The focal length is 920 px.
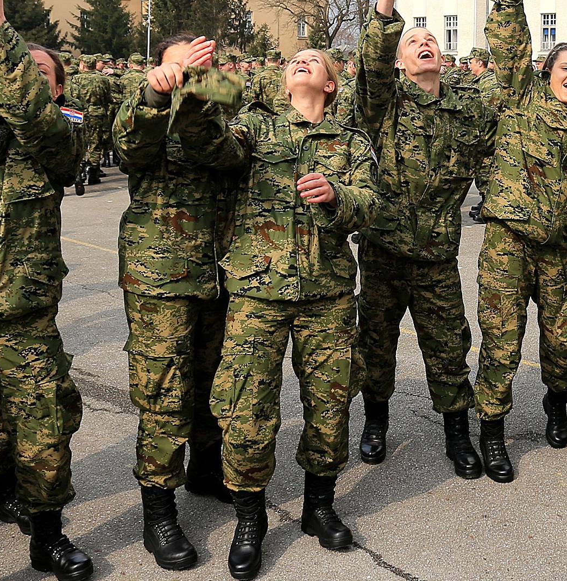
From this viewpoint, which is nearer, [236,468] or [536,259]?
[236,468]

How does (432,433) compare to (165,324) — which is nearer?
(165,324)

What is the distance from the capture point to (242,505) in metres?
3.91

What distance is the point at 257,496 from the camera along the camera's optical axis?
12.9 ft

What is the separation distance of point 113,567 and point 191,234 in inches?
55.4

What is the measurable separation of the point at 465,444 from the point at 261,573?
1503 mm

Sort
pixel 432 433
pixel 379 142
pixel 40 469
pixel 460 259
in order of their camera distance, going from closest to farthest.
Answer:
pixel 40 469
pixel 379 142
pixel 432 433
pixel 460 259

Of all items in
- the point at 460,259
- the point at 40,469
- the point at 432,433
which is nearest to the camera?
the point at 40,469

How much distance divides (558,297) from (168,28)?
142 feet

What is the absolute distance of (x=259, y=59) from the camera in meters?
23.0

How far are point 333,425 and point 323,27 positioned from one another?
53.5m

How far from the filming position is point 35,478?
3.62 m

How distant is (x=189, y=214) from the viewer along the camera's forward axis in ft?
12.6

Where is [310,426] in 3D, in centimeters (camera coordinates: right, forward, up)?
(12, 402, -58)

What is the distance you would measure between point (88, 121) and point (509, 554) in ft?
8.37

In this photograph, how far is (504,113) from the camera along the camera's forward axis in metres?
4.86

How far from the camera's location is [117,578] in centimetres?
378

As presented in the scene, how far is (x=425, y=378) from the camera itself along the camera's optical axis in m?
6.38

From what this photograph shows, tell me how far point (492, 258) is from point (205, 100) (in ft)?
6.97

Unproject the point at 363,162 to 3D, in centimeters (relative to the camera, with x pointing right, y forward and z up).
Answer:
(35, 398, 56)

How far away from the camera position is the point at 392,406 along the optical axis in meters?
5.84

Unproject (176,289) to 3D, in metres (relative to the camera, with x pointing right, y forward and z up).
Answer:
(-0.44, 3.79, 0.00)

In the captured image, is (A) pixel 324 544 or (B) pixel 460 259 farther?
(B) pixel 460 259
